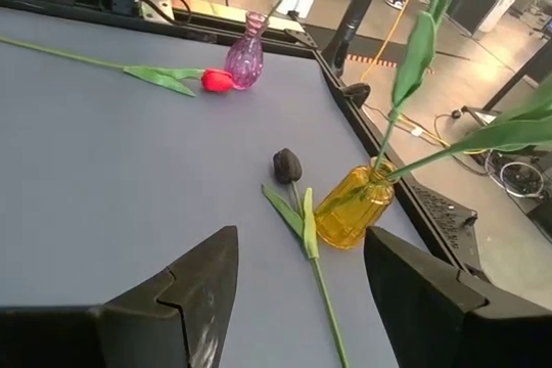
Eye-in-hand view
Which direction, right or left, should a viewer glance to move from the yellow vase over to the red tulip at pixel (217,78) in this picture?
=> left
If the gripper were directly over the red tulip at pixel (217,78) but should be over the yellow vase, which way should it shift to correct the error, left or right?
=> right
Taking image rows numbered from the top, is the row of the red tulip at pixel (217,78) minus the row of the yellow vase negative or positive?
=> negative
